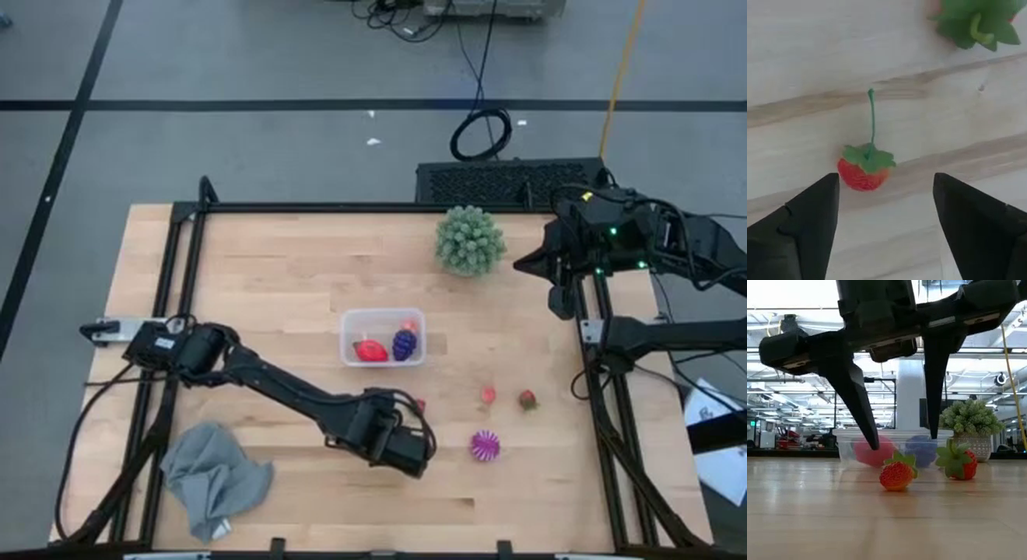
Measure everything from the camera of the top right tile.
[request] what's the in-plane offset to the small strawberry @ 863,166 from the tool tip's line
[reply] left by 0.011 metres / up by 0.001 metres
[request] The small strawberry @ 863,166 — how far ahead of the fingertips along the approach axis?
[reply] 0.017 metres
